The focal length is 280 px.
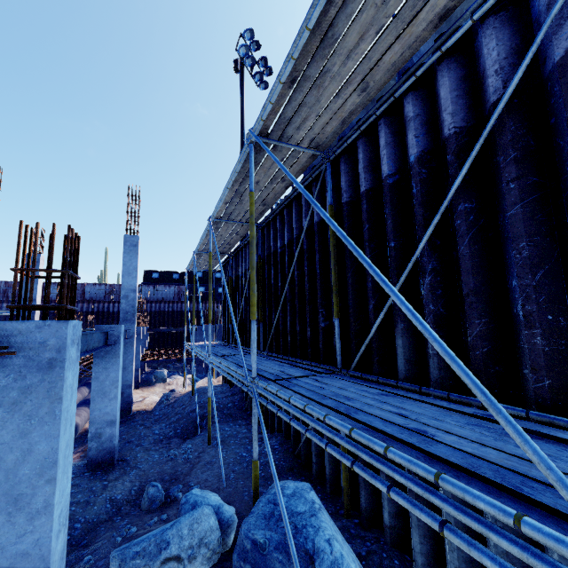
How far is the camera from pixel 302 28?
3006 mm

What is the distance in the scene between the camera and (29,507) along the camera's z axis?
281 centimetres

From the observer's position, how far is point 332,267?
16.4 ft

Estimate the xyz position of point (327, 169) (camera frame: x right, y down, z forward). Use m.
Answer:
(0.80, -2.14, 5.28)

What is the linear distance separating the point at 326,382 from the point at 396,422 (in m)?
1.70

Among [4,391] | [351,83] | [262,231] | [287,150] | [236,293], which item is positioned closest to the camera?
[4,391]

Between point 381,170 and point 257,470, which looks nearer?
point 257,470

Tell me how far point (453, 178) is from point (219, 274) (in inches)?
1669

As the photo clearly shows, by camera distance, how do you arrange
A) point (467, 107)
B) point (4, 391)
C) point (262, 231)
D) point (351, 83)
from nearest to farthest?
point (4, 391), point (467, 107), point (351, 83), point (262, 231)

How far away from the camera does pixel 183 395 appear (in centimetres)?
1195

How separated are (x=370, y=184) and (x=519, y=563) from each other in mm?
4548

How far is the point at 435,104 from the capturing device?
139 inches

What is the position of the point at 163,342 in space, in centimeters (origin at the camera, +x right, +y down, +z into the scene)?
(-1482, 716, 3500)

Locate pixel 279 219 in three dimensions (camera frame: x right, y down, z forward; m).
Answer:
(-0.13, -1.76, 7.77)

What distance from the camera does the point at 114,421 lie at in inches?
288

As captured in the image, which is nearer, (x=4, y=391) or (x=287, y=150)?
(x=4, y=391)

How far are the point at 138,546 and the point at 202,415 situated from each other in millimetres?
6702

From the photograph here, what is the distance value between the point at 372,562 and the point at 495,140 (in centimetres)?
506

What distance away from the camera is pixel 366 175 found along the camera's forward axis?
452cm

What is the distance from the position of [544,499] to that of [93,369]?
28.3ft

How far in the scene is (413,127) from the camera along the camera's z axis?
3.65 metres

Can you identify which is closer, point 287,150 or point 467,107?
point 467,107

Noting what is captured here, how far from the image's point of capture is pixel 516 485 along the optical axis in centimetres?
140
